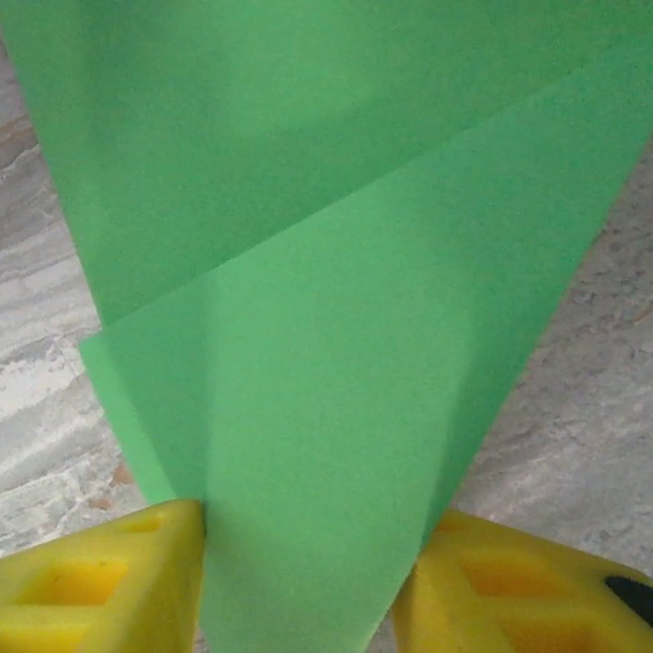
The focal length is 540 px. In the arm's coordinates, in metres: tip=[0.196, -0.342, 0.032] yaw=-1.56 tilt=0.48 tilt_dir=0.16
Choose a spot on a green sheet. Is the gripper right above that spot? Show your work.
Green sheet: pixel (380, 143)
Going straight down, the gripper lands at: (290, 528)
Error right in the image ~ 0.017 m
Error up in the image ~ 0.069 m
Image right, in the arm's axes = (cos(yaw), sin(yaw)) = (cos(-1.56), sin(-1.56)) = (0.011, -1.000)
Image up, in the arm's axes = (-sin(yaw), cos(yaw)) = (1.000, 0.011)
Move = error right * image right + error up * image up = 0.017 * (0.011, -1.000) + 0.069 * (1.000, 0.011) = (0.069, -0.016) m
Target = tip + move = (0.196, -0.342) + (0.069, -0.016) = (0.265, -0.358) m
Distance to move = sqrt(0.069**2 + (-0.016)**2) = 0.071 m
Lined up (within 0.02 m)? 0.071 >= 0.02, so no
